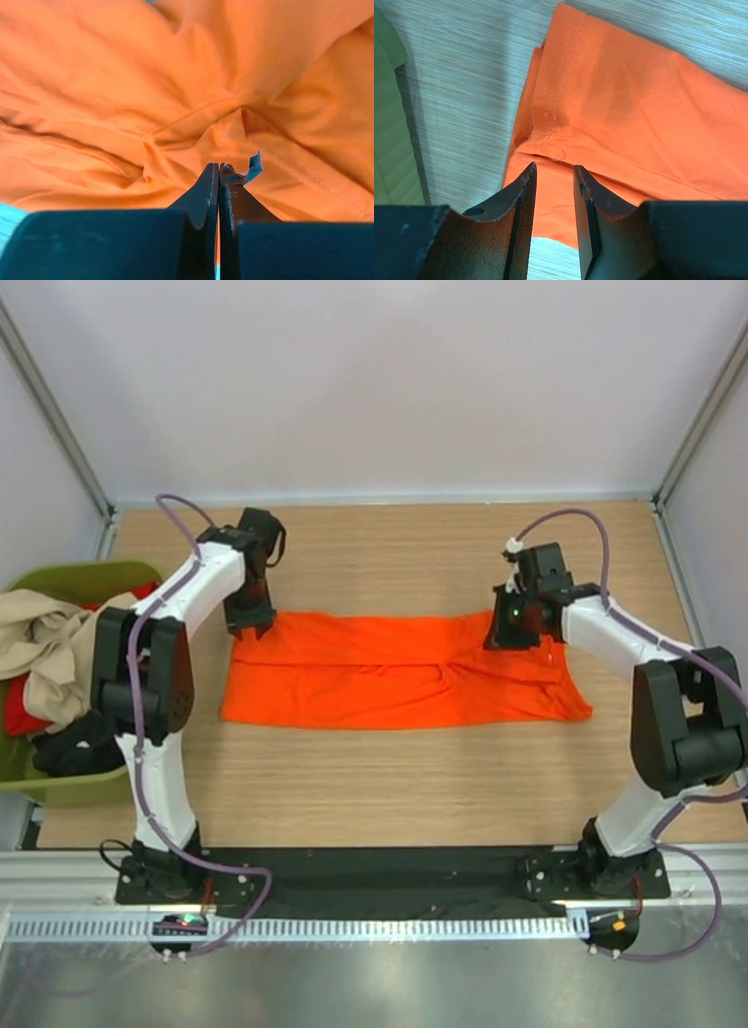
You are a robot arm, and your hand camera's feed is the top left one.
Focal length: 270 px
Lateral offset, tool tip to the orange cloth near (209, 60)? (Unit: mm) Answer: left by 6
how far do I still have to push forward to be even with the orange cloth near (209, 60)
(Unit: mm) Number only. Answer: 60
